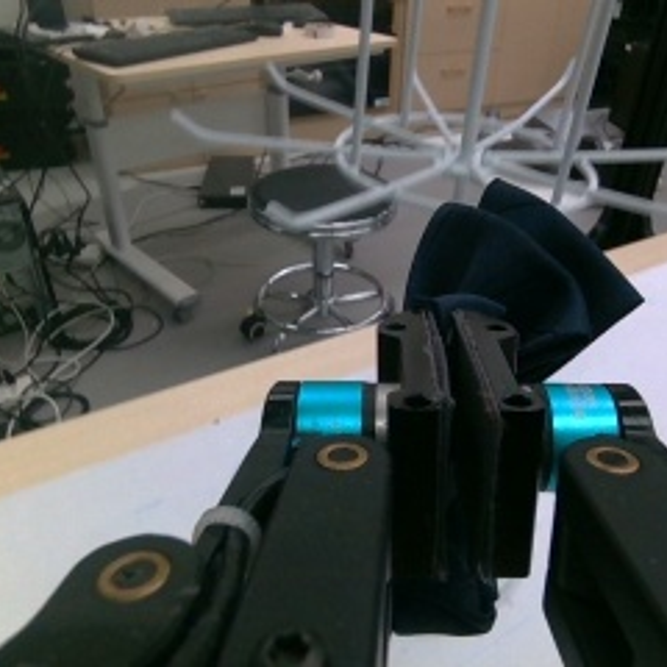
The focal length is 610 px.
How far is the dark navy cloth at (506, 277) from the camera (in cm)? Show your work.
Real span ≈ 5.1 cm
Endpoints: (432, 221), (592, 341)
Span in pixels = √((592 - 432)² + (341 - 221)²) = 200 px
Distance from the camera = focal length · real span / span in pixels = 610 · 5.1 / 200 = 15.6 cm
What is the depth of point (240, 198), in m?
2.191
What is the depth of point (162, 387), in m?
1.397
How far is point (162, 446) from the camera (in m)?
0.379
